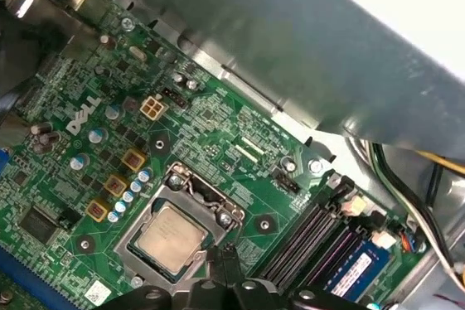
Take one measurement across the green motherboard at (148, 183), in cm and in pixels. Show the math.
Actual size ~ 15.7 cm
Edge pixels: (71, 302), (217, 79)
Size in the image = sqrt((217 - 71)**2 + (302 - 79)**2) = 267 px
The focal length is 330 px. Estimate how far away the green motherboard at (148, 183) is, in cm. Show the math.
Depth = focal length * actual size / size in the image = 330 * 15.7 / 267 = 19.4 cm
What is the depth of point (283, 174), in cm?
17.8
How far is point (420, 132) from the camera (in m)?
0.067
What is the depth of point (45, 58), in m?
0.133
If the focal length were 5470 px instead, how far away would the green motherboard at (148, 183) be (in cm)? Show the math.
Depth = focal length * actual size / size in the image = 5470 * 15.7 / 267 = 321.6 cm
